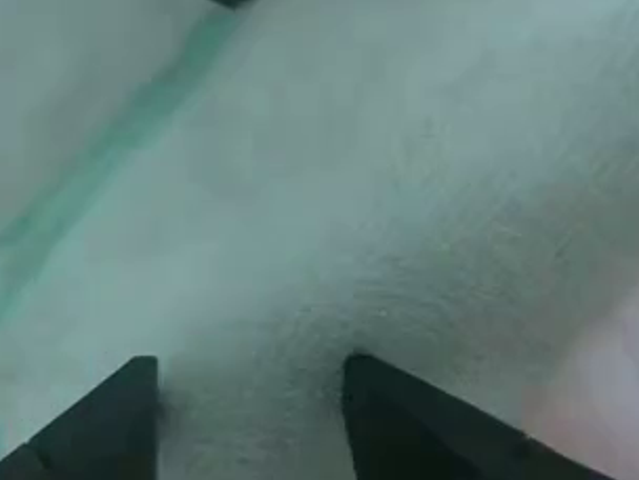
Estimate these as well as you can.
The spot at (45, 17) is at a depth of 0.201 m.
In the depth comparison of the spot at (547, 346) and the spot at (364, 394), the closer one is the spot at (364, 394).
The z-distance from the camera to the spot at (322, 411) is 0.141 m.
